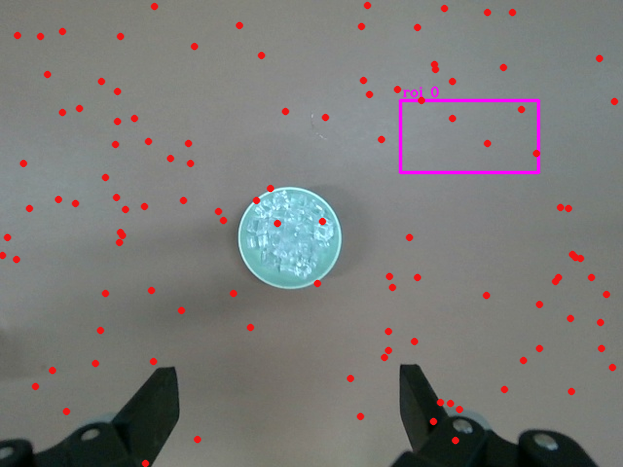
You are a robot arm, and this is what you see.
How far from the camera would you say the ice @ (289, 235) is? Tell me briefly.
Around 50.8 cm.

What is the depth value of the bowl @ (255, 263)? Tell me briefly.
Estimated at 50.5 cm.

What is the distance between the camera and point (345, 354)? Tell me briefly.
About 57.2 cm.

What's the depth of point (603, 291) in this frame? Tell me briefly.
55.6 cm from the camera.

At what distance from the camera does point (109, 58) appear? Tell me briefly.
Roughly 50.0 cm.

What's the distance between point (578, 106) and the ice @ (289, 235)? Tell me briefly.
Roughly 43.2 cm in a straight line.

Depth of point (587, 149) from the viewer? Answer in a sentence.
It's about 52.2 cm away.

